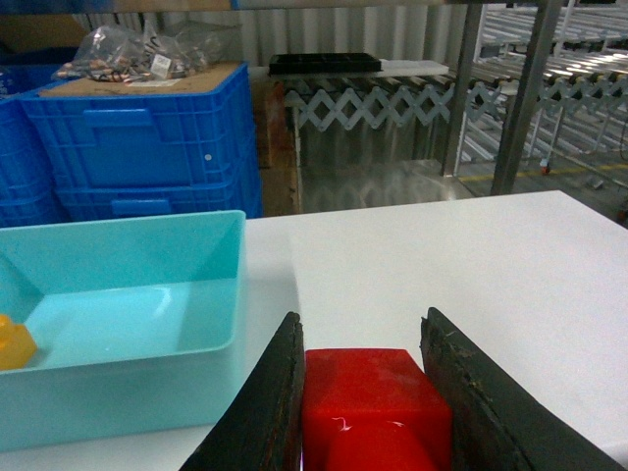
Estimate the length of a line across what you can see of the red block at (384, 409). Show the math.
Actual size ≈ 2.9 cm
Edge pixels: (302, 409), (449, 409)
Size in pixels = 449 - 302 = 147 px
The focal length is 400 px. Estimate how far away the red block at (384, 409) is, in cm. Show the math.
Distance from the camera = focal length * actual size / size in pixels = 400 * 2.9 / 147 = 7.9 cm
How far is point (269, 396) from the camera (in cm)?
6.9
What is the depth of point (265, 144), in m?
1.102
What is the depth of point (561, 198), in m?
0.756
